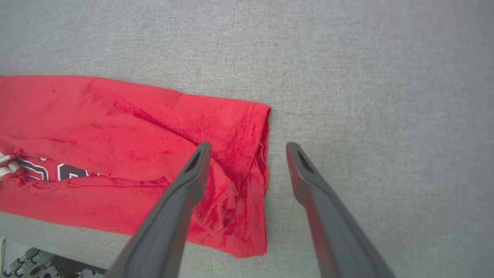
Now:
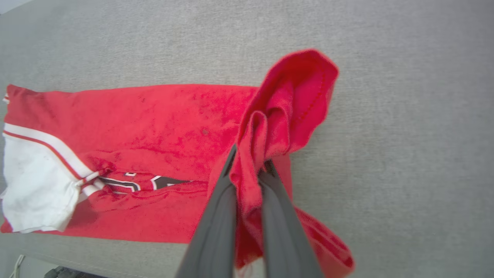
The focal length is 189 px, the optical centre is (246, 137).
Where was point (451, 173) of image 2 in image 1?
[417, 186]
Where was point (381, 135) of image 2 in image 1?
[350, 143]
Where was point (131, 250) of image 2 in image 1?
[95, 240]
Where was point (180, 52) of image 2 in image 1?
[152, 38]
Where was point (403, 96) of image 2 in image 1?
[378, 103]
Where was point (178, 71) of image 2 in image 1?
[149, 59]
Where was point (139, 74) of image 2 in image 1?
[109, 59]
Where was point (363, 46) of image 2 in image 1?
[344, 45]
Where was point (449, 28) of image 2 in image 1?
[438, 31]
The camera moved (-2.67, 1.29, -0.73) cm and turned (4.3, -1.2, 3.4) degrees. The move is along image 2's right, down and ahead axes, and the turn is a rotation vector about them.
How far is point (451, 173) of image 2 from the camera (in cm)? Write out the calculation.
Same point in image 1: (417, 186)
Lens distortion: too large to triangulate
Depth by eye ≈ 15.1 cm
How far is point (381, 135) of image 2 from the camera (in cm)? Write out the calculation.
Same point in image 1: (350, 143)
Lens distortion: small
Corrected for the turn = (350, 143) rotated by (-4.3, 1.2, -3.4) degrees = (356, 151)
Shift in x = 356 − 381 = -25 px
Pixels from centre = 356 − 246 = 110 px
Depth = (focal length × move right − pixels from centre × move ahead) ÷ shift = (189 × (-2.67) − 110 × (-0.73)) ÷ (-25) = (-504.63 − (-80.3)) ÷ (-25) = -424.33 ÷ (-25) = 17.0 cm
